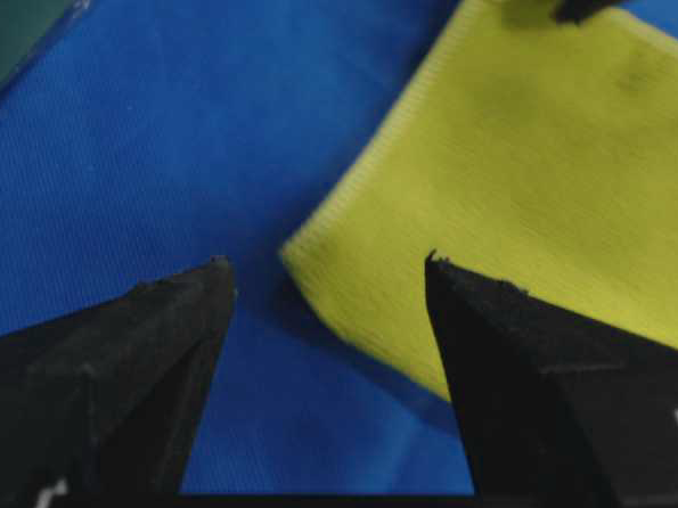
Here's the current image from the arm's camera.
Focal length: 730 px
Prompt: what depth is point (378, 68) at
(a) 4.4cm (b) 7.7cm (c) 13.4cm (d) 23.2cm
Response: (d)

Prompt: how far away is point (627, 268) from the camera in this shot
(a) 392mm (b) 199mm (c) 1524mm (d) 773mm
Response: (b)

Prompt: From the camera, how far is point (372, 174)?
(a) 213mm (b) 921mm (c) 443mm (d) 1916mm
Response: (a)

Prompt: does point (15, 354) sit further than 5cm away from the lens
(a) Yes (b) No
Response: (a)

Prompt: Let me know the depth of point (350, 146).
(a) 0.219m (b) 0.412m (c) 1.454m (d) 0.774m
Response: (a)

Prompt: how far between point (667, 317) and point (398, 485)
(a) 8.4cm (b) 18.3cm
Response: (a)

